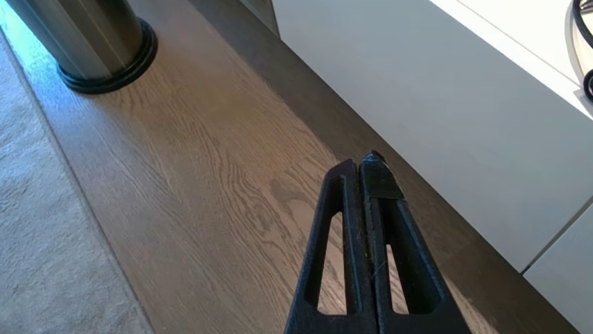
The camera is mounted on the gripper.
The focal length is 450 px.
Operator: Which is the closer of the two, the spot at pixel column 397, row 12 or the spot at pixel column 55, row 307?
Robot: spot at pixel column 397, row 12
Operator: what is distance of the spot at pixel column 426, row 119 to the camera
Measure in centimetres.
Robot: 55.7
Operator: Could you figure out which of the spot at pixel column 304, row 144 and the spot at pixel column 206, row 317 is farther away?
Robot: spot at pixel column 304, row 144
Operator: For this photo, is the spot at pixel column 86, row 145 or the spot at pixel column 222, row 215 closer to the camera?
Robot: spot at pixel column 222, row 215
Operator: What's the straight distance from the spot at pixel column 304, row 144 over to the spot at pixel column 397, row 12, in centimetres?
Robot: 40.7
